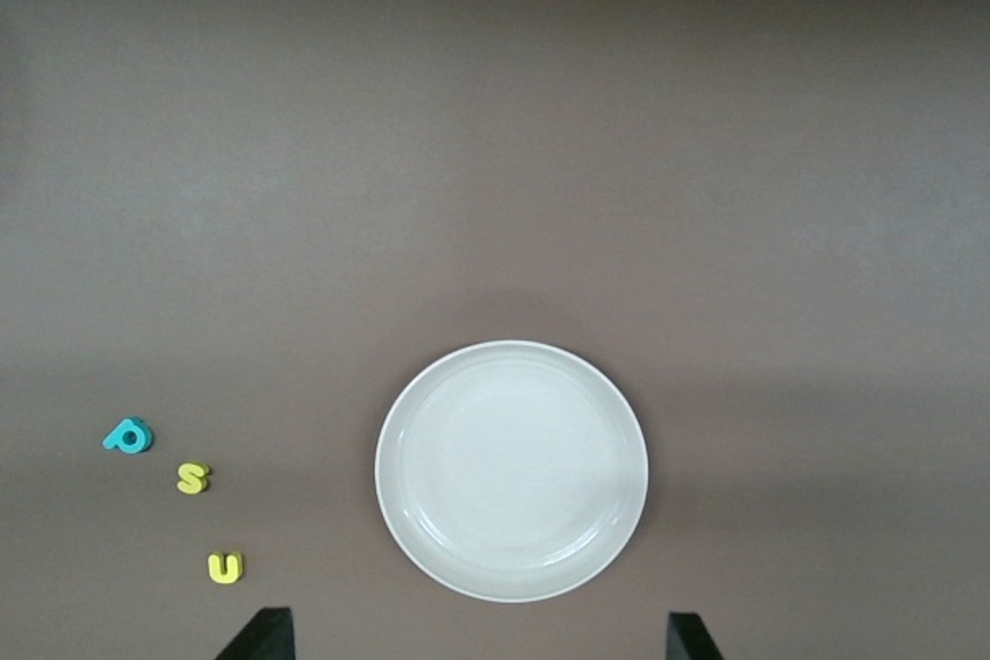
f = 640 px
<question>By how much should the gripper move forward to bring its tips level with the beige plate seen at <513, 472> in mm? A rough figure will do.</question>
<answer>318 millimeters</answer>
